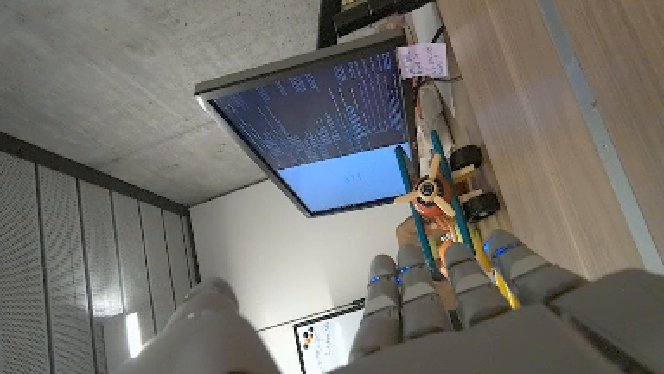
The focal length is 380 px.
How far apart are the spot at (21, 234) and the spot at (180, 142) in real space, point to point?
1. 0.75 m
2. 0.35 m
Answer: 1. 0.75 m
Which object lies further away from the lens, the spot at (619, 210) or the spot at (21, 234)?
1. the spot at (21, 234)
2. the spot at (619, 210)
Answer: 1. the spot at (21, 234)
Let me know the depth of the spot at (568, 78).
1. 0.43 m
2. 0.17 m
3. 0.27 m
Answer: 3. 0.27 m
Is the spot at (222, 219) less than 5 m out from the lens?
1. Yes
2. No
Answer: 1. Yes
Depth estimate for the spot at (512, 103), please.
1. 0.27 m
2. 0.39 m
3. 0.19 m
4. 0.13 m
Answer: 2. 0.39 m
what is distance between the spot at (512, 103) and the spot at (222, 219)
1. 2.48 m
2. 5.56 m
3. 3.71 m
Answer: 1. 2.48 m
